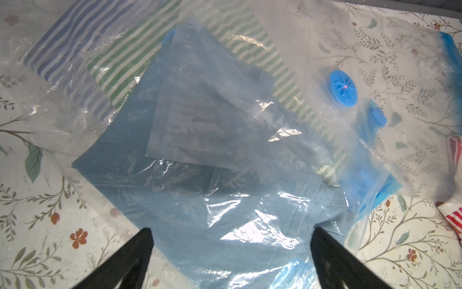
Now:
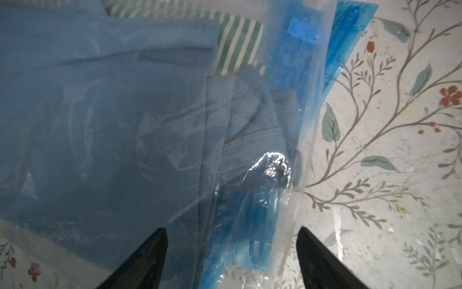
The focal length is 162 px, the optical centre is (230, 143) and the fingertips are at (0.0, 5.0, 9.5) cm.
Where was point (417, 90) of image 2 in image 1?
[399, 242]
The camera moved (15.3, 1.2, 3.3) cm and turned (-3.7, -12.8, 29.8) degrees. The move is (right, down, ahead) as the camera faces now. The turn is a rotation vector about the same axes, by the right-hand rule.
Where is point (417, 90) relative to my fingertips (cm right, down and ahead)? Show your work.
Match in image 1: (399, 242)
Lens distortion: small
Without the rotation = (399, 242) rotated by (3.7, 12.8, -29.8) degrees = (533, 122)
Parallax in x = 533 - 417 = 116 px
Pixels from centre = 533 - 230 = 303 px
Depth = (focal length * move right - pixels from centre * move ahead) / parallax = (162 * 15.3 - 303 * 3.3) / 116 = (2478.6 - 999.9) / 116 = 1478.7 / 116 = 12.7 cm
Right of the camera ~ 14.7 cm
Down from the camera ~ -4.0 cm
Offset = (right, down, depth) - fingertips = (14.7, -4.0, 12.7) - (0.0, 5.0, 9.5) = (14.7, -9.0, 3.2) cm
Between the fingers? no
